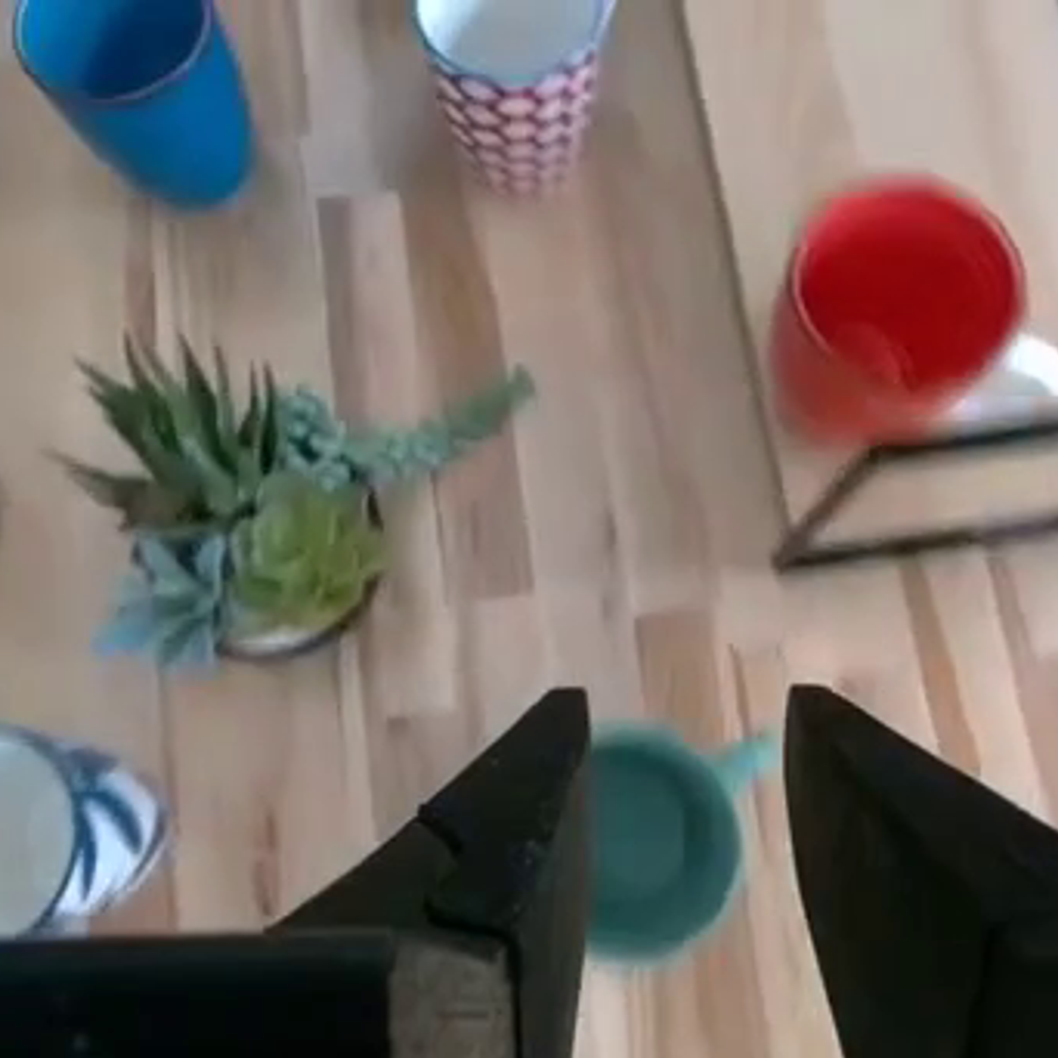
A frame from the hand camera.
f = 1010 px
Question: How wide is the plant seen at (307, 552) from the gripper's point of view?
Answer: That'd be about 0.062 m.

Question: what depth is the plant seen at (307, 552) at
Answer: Approximately 0.410 m.

